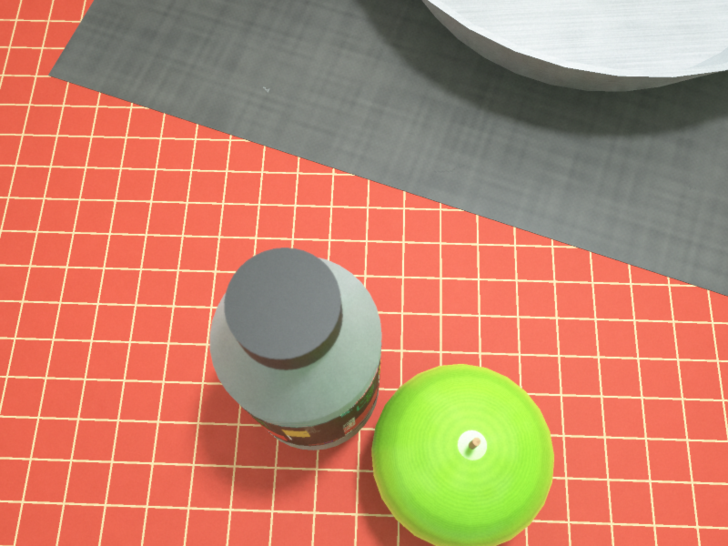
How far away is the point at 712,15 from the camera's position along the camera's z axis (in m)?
0.338

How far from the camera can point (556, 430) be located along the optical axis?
277 mm

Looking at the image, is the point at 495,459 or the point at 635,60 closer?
the point at 495,459

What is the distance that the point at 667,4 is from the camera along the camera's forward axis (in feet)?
1.117

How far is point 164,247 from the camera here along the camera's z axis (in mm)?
305

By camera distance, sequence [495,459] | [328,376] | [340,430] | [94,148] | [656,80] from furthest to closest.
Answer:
[94,148]
[656,80]
[340,430]
[495,459]
[328,376]

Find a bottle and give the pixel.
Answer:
[298,348]

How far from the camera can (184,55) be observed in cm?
33.8

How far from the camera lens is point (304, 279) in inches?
7.25

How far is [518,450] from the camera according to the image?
0.221m

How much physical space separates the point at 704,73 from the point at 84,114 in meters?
0.268

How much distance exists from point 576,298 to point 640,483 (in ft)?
0.248

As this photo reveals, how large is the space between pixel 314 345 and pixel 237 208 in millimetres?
147

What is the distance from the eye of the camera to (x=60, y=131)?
1.068ft

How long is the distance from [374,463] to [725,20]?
26.7 centimetres

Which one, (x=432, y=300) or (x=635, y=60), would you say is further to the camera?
(x=635, y=60)

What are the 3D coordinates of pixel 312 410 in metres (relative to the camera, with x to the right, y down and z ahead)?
(-0.015, 0.039, 0.203)

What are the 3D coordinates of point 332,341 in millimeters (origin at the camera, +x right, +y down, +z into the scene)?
(-8, 18, 188)
